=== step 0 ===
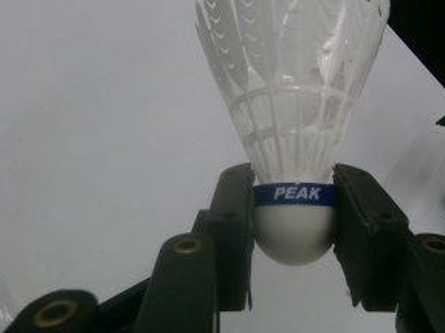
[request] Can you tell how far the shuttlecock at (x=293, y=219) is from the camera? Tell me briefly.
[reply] Estimated at 87 mm.
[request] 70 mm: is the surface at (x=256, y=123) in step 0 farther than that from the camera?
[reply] Yes.
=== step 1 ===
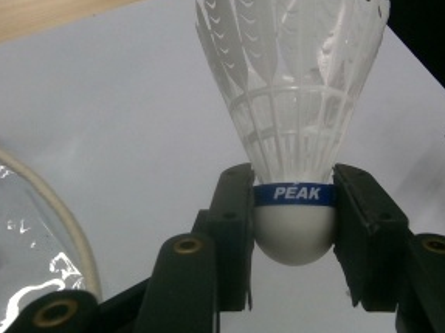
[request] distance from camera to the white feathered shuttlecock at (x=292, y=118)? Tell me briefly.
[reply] Close to 87 mm.
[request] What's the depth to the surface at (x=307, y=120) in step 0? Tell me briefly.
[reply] Close to 87 mm.
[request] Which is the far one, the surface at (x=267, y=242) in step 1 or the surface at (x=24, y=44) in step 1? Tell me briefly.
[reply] The surface at (x=24, y=44) in step 1 is more distant.
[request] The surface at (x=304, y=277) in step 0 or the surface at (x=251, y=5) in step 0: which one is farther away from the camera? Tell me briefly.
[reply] My answer is the surface at (x=304, y=277) in step 0.
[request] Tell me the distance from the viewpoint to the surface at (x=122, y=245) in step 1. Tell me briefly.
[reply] About 307 mm.
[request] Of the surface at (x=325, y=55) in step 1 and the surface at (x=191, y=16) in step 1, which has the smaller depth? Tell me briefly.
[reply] The surface at (x=325, y=55) in step 1, I think.
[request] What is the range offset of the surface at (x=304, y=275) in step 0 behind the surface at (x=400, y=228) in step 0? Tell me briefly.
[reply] 238 mm behind.
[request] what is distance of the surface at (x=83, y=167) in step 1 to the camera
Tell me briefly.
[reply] I'd estimate 325 mm.
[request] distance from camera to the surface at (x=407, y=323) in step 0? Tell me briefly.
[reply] Looks like 66 mm.
